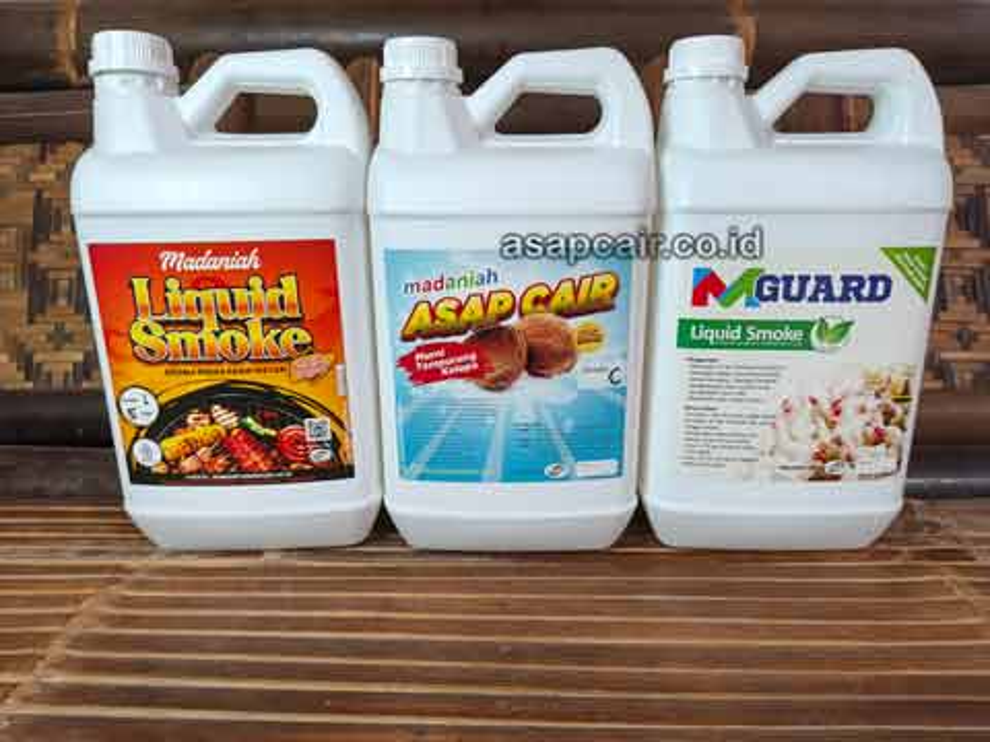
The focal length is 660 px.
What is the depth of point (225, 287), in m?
0.372
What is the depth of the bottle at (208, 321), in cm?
43.6
